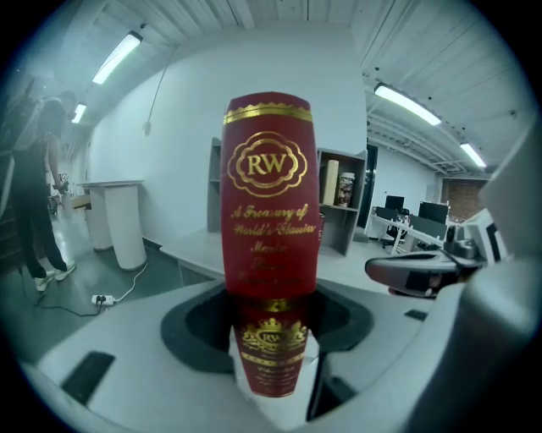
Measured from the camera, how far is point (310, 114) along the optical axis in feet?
0.209

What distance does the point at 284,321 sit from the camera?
2.51 inches

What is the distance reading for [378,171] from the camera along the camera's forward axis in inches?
116.93

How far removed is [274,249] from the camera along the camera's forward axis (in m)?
0.061

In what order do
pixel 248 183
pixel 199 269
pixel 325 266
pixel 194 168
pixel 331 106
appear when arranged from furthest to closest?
pixel 194 168, pixel 331 106, pixel 325 266, pixel 199 269, pixel 248 183

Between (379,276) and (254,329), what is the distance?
157mm

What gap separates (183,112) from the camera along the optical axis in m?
0.746

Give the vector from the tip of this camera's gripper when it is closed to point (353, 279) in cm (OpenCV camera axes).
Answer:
(34.5, 21.6, 35.2)

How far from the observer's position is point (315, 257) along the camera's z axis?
6.9 cm

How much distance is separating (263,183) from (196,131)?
1104 mm

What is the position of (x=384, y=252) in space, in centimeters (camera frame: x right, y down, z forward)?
(273.3, 85.5, 242.3)

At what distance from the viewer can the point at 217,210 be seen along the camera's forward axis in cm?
83.8

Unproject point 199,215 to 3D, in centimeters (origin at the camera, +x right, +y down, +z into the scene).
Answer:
(-56.0, -1.4, 92.0)

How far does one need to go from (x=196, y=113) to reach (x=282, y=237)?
1.208 metres

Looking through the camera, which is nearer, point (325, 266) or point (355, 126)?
point (325, 266)

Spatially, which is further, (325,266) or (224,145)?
(325,266)

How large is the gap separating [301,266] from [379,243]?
4196 mm

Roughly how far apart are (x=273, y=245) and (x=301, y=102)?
0.085m

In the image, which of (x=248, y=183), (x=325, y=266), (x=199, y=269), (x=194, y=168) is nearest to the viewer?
(x=248, y=183)

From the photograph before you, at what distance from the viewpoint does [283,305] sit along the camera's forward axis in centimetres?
6.3

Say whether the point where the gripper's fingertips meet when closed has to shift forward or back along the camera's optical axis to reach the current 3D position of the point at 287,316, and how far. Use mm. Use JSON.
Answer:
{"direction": "back", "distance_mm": 46}

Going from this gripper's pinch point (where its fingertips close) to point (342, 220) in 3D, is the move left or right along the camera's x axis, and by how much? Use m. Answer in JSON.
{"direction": "right", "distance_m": 0.443}

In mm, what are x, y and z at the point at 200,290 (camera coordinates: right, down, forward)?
(-38, 39, 57)

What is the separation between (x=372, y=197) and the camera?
315.4cm

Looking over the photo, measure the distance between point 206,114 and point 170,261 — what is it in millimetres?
1296

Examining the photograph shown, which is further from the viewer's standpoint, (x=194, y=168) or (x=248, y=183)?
(x=194, y=168)

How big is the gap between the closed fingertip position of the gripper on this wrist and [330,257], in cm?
64.3
